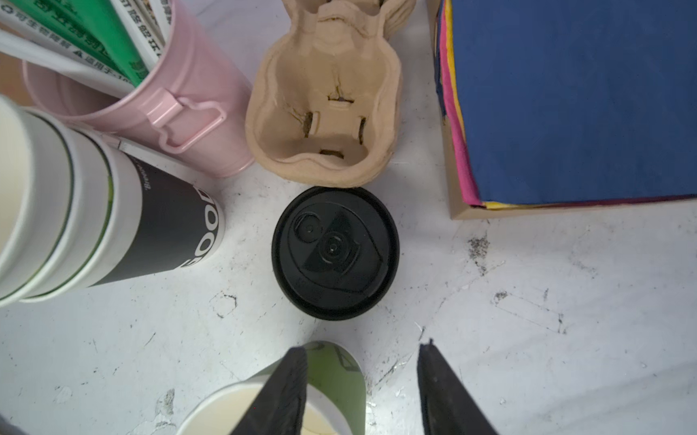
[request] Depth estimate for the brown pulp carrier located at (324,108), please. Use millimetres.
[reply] 232 millimetres
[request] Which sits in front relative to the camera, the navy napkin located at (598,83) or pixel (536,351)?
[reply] The navy napkin located at (598,83)
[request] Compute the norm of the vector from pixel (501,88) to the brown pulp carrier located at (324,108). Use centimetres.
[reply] 13.5 centimetres
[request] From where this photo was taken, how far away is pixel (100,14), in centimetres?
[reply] 14.5 centimetres
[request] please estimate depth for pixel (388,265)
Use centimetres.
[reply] 18.3 centimetres
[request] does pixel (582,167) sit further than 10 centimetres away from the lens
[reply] Yes
